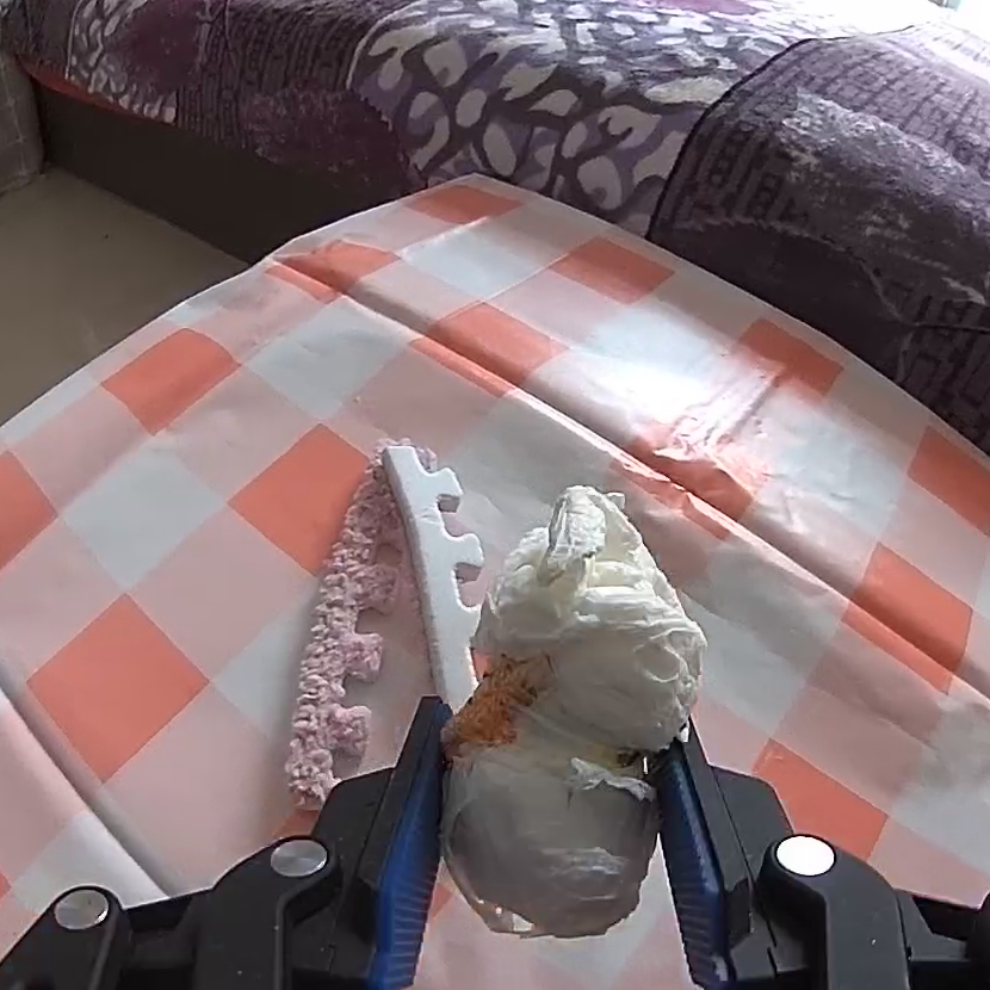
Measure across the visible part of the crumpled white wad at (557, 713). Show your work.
Real size ≈ 3.0 cm
Edge pixels: (474, 690), (667, 745)
Size in pixels = √((667 - 474)² + (745 - 690)²) = 201 px
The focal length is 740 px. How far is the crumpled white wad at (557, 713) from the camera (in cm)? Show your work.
Depth = focal length × real size / size in pixels = 740 × 3.0 / 201 = 11.0 cm
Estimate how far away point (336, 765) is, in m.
0.23
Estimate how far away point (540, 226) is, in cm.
42.4
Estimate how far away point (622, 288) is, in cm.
39.2
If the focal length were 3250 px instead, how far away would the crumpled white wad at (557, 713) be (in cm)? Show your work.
Depth = focal length × real size / size in pixels = 3250 × 3.0 / 201 = 48.5 cm
